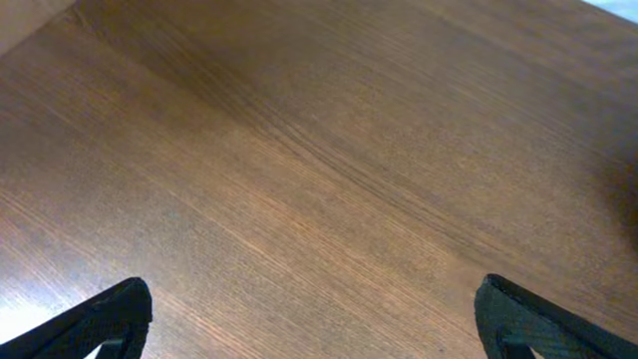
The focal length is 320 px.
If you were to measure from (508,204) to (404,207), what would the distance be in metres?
0.110

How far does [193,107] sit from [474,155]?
1.014ft

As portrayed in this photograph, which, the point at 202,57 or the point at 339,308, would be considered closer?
the point at 339,308

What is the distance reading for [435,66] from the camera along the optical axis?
1.287 feet

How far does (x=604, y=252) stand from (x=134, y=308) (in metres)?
0.405

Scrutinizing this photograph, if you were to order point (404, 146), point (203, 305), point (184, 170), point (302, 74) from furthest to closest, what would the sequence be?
point (302, 74) → point (404, 146) → point (184, 170) → point (203, 305)

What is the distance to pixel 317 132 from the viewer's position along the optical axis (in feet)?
1.147

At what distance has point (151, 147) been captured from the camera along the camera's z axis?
333mm

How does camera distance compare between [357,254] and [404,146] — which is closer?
[357,254]

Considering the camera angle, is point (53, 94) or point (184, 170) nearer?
point (184, 170)

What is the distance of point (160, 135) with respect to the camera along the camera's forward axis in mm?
338

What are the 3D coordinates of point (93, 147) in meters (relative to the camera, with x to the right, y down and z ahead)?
(-0.232, -0.035, 0.329)

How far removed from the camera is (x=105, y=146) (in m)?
0.330

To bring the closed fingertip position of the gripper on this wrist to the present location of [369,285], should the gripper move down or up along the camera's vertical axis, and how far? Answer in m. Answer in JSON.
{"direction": "down", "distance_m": 0.061}

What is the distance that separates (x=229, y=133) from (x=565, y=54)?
43.2 centimetres

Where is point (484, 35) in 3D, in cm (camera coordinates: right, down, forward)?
(21.5, -18.9, 41.6)

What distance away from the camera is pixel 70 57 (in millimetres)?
369

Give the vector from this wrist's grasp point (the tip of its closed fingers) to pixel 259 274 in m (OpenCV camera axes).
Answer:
(-0.053, 0.051, 0.196)

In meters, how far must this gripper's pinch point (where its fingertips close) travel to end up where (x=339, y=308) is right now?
0.206

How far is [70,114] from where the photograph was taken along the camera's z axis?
0.342 m

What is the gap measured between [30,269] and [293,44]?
0.349m

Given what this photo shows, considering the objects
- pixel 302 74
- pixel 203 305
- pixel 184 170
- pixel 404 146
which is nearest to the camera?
pixel 203 305

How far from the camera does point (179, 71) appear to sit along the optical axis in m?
0.370

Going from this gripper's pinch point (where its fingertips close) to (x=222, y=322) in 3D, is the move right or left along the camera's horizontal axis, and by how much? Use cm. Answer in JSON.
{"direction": "left", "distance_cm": 8.2}

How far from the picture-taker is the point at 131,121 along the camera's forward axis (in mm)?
342

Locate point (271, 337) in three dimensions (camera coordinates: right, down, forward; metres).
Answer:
(-0.040, 0.133, 0.273)
